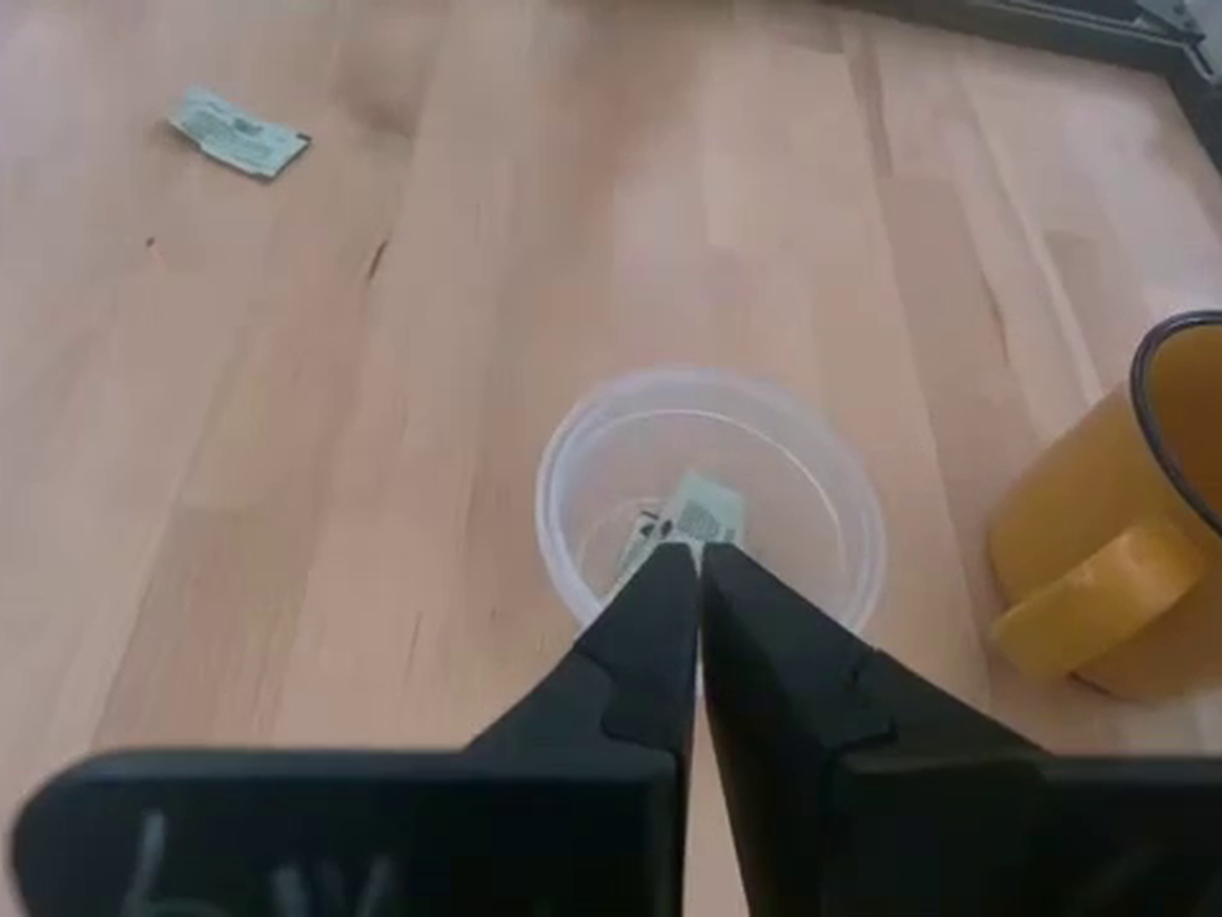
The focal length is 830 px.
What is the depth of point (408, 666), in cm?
25.2
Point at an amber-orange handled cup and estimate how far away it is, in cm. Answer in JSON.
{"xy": [1210, 533], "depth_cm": 22.4}
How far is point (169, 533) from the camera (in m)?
0.260
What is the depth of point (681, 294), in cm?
36.3
